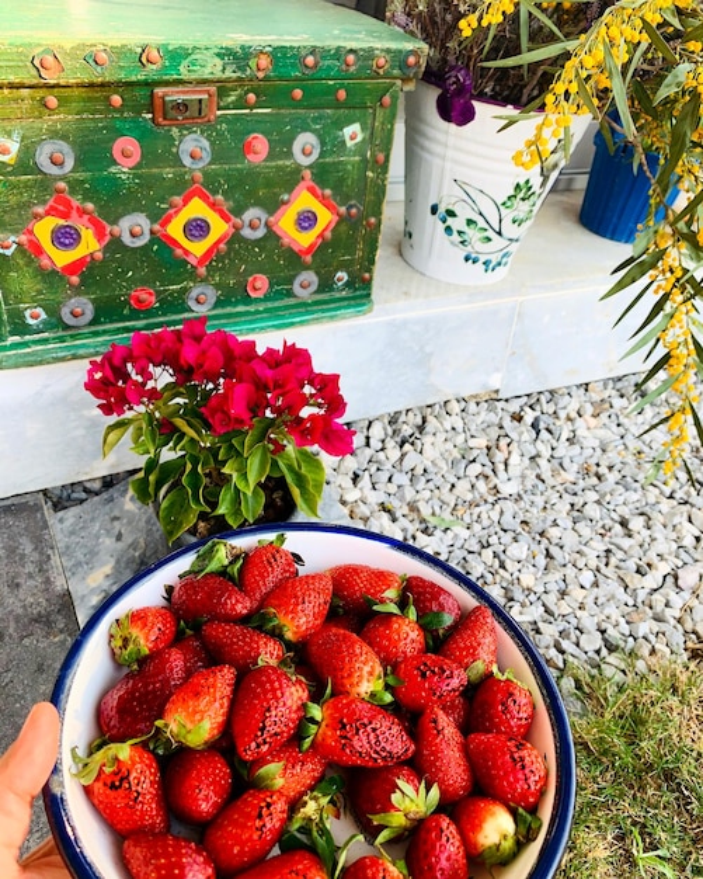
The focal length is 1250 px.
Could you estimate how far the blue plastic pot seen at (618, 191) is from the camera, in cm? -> Maybe 164.4 centimeters.
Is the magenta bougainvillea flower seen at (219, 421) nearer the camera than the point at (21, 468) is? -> Yes
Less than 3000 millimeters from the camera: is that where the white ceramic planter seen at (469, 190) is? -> Yes
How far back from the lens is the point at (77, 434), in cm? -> The point at (77, 434) sits about 134.0 centimeters away.
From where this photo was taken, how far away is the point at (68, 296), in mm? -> The point at (68, 296) sits about 1233 millimeters away.
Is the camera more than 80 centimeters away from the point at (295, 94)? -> Yes
